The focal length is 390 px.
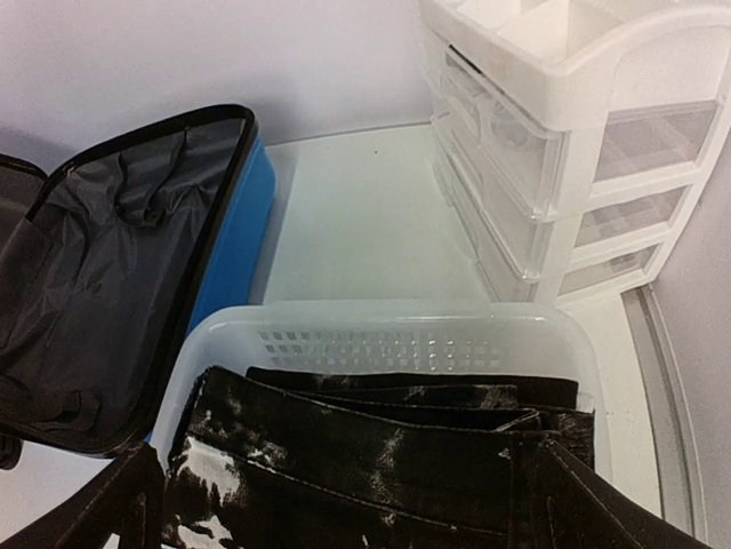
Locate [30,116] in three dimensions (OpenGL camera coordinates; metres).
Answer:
(-0.647, 0.315, -0.544)

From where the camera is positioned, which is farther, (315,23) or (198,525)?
(315,23)

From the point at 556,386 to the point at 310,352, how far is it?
16.1 centimetres

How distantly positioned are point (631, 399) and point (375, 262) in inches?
10.86

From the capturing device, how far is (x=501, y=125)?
0.228 m

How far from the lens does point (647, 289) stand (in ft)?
1.027

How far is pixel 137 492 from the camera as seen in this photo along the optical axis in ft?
0.226

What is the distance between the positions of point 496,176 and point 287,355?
0.631ft

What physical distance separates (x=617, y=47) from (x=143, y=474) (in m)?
0.234

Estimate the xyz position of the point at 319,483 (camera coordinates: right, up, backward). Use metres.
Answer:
(-0.016, -0.087, -0.149)

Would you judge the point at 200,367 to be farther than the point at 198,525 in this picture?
Yes

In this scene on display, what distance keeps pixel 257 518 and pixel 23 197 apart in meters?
0.742

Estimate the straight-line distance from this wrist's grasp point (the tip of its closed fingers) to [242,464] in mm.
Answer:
91

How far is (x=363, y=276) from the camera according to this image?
392mm

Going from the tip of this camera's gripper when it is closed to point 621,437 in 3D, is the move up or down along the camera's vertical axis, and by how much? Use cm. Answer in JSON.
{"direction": "down", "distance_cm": 7.6}

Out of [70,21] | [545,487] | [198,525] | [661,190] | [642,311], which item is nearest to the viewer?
[545,487]

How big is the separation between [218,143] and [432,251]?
29.8cm

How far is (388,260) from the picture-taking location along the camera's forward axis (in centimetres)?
39.8

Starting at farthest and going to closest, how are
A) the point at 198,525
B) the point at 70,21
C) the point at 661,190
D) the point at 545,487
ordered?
the point at 70,21, the point at 661,190, the point at 198,525, the point at 545,487

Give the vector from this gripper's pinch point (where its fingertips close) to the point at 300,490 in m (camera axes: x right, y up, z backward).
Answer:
(-0.023, -0.039, -0.056)

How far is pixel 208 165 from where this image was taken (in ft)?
1.527

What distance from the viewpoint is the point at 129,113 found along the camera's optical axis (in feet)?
1.834

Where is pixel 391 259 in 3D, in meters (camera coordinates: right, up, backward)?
(0.034, 0.017, -0.397)

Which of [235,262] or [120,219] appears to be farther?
[120,219]

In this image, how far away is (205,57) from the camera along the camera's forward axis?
19.09 inches

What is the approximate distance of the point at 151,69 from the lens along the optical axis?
1.625ft

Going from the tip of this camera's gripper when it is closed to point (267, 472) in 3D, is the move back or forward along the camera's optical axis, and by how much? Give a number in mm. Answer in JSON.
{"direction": "forward", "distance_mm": 63}
